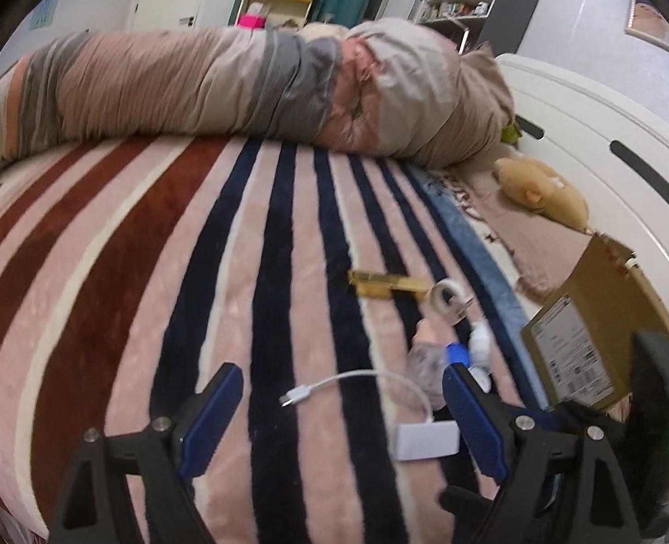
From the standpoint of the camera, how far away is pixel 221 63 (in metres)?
0.362

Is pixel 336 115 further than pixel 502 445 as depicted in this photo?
Yes

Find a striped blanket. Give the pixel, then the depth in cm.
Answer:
[208,254], 25.8 cm

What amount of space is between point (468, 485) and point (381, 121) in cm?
58.6

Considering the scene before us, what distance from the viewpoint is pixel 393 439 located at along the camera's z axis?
6.96 inches

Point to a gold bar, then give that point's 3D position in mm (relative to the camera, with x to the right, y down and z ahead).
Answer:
(388, 284), at (54, 13, 277)

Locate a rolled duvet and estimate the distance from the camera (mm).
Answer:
[254, 90], 408 mm

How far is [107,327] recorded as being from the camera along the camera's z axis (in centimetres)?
16.7

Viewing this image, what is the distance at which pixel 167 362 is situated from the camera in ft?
0.556

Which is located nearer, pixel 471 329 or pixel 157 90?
pixel 471 329

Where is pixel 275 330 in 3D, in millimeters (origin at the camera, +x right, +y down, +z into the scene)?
(-48, 47, 220)

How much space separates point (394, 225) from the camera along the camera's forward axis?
40.1 cm

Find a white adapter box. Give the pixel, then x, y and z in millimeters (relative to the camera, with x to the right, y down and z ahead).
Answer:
(424, 439), at (65, 120, 168)

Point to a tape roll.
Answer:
[447, 297]

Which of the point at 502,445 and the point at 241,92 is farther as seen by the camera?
the point at 241,92

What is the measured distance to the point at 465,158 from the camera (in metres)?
0.631

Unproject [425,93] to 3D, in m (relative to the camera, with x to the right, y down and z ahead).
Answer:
(0.172, -0.352, 0.444)

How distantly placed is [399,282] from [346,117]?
1.290 feet

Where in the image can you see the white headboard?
(618, 131)

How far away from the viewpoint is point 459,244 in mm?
420

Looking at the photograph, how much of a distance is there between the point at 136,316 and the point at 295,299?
0.143 meters

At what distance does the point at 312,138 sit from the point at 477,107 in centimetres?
37.8

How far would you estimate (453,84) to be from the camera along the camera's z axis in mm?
440
